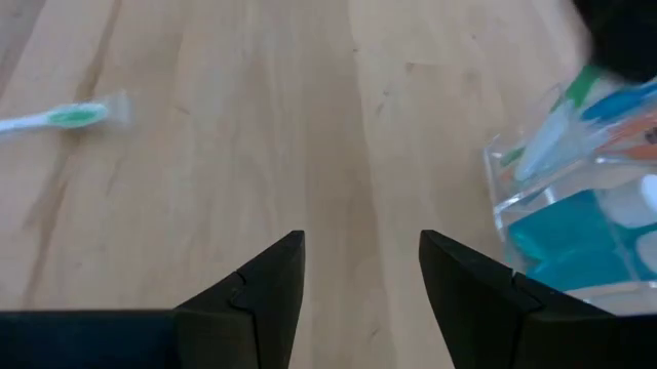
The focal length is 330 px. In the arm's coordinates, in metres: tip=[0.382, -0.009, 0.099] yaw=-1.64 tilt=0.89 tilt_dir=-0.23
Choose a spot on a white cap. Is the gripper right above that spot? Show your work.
White cap: pixel (628, 201)
Where the gripper would land: (314, 299)
Error right in the image ≈ 0.141 m
Error up in the image ≈ 0.035 m
Image right, in the arm's axes = (cos(yaw), sin(yaw)) = (cos(-1.64), sin(-1.64)) = (-0.069, -0.998)
Image up, in the arm's axes = (-sin(yaw), cos(yaw)) = (0.998, -0.069)
Move = error right · image right + error up · image up = 0.141 · (-0.069, -0.998) + 0.035 · (0.998, -0.069) = (0.025, -0.143) m
Target = tip + move = (0.382, -0.009) + (0.025, -0.143) = (0.407, -0.152) m
Distance to move = √(0.025² + (-0.143)²) = 0.145 m
Lined up (within 0.02 m)? 0.145 ≥ 0.02, so no
